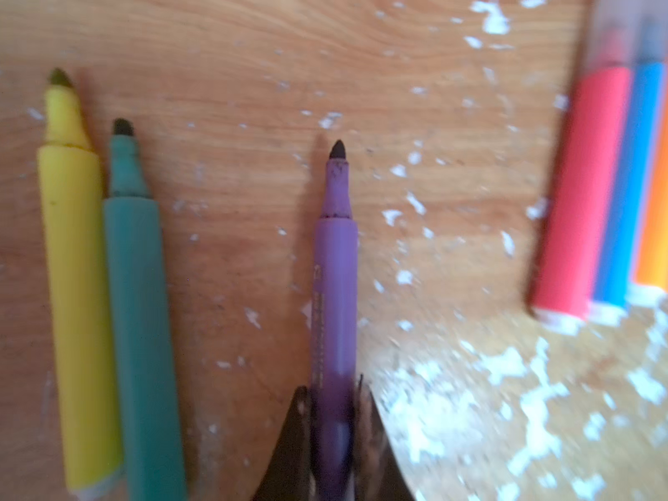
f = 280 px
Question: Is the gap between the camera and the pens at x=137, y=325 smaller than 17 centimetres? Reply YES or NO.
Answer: YES

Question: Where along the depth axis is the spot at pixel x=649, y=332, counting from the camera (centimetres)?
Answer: 12.5 centimetres

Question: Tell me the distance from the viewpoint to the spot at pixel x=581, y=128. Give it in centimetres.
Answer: 11.3 centimetres

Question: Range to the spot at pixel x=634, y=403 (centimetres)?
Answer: 12.3 centimetres

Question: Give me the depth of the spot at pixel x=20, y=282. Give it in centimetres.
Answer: 9.2 centimetres

